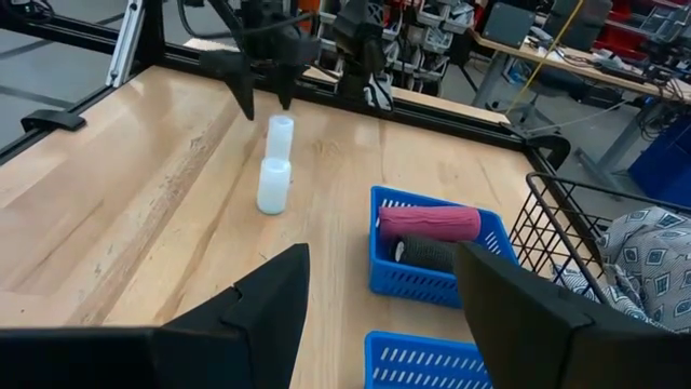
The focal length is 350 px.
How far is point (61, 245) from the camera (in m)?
0.311
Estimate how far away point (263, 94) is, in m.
0.633
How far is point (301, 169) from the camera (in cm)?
48.7
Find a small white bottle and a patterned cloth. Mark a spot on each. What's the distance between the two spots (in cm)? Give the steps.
Small white bottle: pixel (274, 174), depth: about 38.0 cm
Patterned cloth: pixel (644, 243), depth: about 34.5 cm
Gap across the image: about 38.3 cm
Depth gap = 38.0 - 34.5 = 3.5 cm
Distance = sqrt(gap across the image^2 + depth gap^2) = sqrt(38.3^2 + 3.5^2) = 38.5 cm
